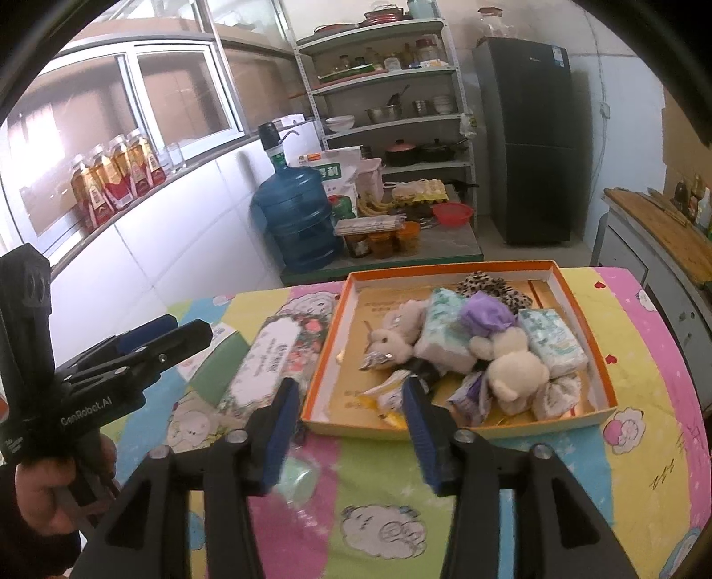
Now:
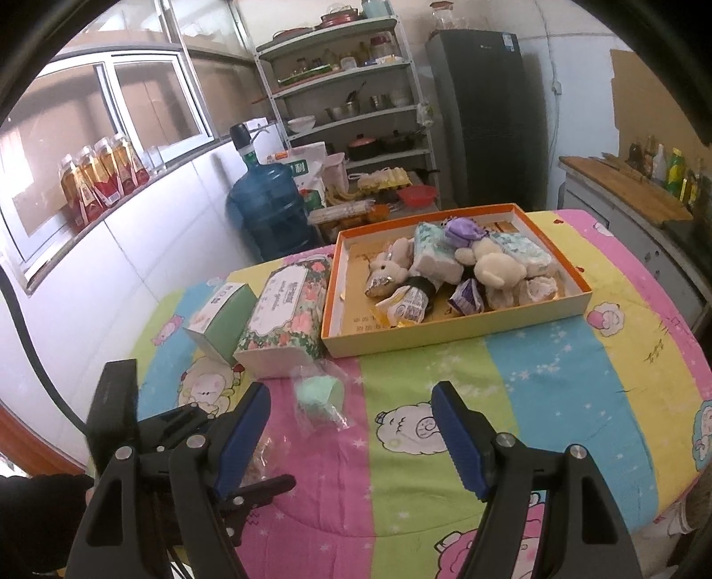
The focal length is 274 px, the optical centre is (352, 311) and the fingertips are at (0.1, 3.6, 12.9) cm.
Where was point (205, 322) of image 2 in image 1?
[192, 368]
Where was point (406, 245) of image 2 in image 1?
[417, 313]
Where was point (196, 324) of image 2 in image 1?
[184, 367]
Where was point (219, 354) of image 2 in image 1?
[205, 400]
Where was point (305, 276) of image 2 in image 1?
[296, 339]
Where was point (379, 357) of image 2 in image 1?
[363, 444]
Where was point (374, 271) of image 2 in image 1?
[374, 342]
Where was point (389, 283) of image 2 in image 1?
[388, 361]
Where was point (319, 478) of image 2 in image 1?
[281, 550]
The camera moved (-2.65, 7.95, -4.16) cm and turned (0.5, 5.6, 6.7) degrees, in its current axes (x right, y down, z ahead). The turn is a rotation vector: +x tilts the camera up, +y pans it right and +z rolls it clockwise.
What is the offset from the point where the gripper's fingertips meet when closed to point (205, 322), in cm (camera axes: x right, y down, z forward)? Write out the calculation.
Same point in image 1: (192, 368)
Lens distortion: too large to triangulate
Depth by eye ≈ 29.4 cm
Right of the camera ≈ -17.7 cm
Down from the camera ≈ 1.4 cm
From the fingertips = (right, down, depth) − fingertips = (-17.7, 1.4, 29.4) − (0.1, 3.6, 12.9) = (-17.8, -2.2, 16.5) cm
Would the fingertips close on that exact spot? no
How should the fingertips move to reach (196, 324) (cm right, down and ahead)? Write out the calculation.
Same point in image 1: (184, 367)
Lens distortion: too large to triangulate
Depth by eye ≈ 30.1 cm
Right of the camera ≈ -19.6 cm
Down from the camera ≈ 1.6 cm
From the fingertips = (right, down, depth) − fingertips = (-19.6, 1.6, 30.1) − (0.1, 3.6, 12.9) = (-19.7, -2.0, 17.2) cm
Would the fingertips close on that exact spot? no
